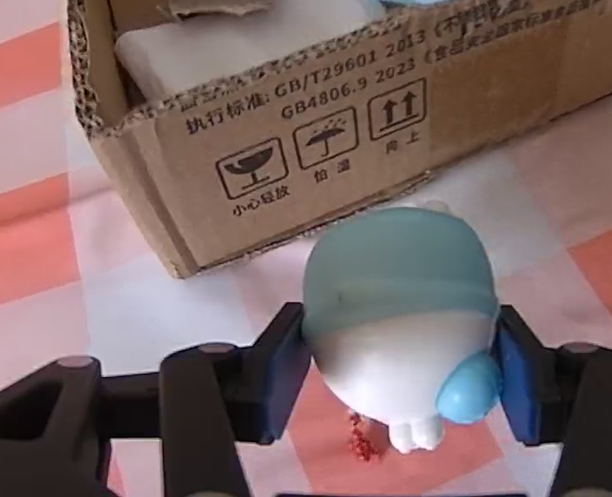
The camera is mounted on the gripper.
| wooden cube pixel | Not visible. |
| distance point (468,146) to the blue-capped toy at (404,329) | 121 millimeters. |
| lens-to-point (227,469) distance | 74 millimeters. |
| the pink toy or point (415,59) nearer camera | Can't see any pink toy. |
